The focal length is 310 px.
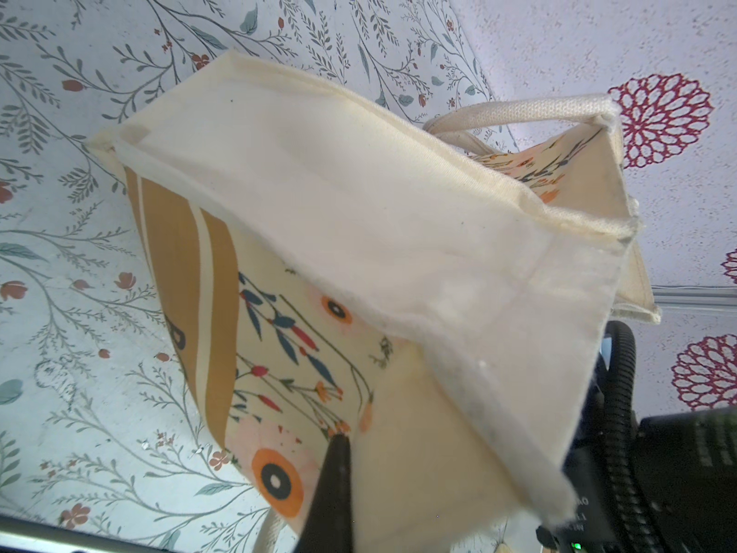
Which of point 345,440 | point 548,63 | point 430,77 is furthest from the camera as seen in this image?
point 548,63

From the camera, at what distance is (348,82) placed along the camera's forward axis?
34.9 cm

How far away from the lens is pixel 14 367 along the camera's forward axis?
0.184 metres

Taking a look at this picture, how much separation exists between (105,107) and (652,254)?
0.987 metres

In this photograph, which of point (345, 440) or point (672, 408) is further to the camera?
point (672, 408)

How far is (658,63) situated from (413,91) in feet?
1.220

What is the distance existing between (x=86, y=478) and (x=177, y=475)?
2.23 inches

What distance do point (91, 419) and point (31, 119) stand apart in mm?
190

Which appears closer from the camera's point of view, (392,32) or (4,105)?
(4,105)

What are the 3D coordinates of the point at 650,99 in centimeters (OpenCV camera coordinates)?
(44.5, -26.1, 50.2)

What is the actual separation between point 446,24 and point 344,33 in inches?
8.04

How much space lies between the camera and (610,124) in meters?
0.225

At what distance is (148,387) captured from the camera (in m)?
0.228

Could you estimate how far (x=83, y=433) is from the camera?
204 millimetres

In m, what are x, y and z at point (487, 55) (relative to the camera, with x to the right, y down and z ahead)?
(0.201, -0.353, 0.532)

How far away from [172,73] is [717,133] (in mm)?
753

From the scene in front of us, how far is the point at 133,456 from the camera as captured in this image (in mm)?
222

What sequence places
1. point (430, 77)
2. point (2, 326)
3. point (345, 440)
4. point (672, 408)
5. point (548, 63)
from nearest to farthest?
point (345, 440)
point (2, 326)
point (430, 77)
point (548, 63)
point (672, 408)

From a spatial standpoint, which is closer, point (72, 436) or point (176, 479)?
point (72, 436)

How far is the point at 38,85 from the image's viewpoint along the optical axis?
0.191 metres

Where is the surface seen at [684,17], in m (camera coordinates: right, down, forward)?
(0.413, -0.317, 0.417)

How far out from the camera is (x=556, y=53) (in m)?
0.502

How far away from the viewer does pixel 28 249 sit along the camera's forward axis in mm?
188
